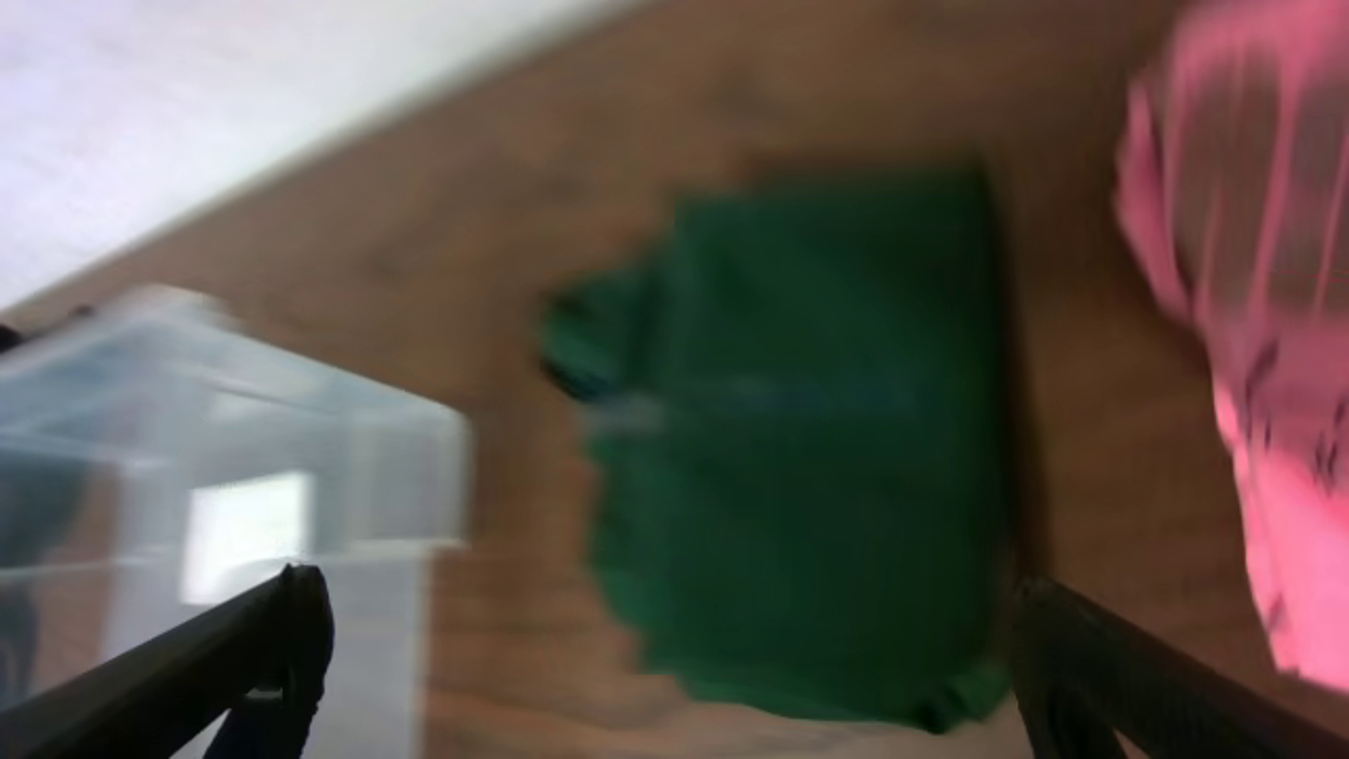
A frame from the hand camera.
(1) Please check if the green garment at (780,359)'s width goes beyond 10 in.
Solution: No.
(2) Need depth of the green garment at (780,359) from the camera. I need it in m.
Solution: Estimated at 0.245 m.
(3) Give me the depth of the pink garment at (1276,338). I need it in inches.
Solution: I'd say 5.9 in.
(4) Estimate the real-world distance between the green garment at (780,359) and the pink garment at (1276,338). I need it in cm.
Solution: About 13.4 cm, straight-line.
